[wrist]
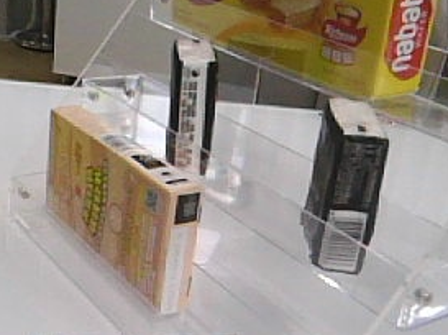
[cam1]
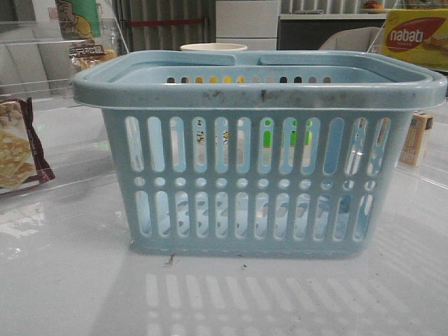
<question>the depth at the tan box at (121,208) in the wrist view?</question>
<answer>about 496 mm</answer>
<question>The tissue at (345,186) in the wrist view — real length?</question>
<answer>about 84 mm</answer>
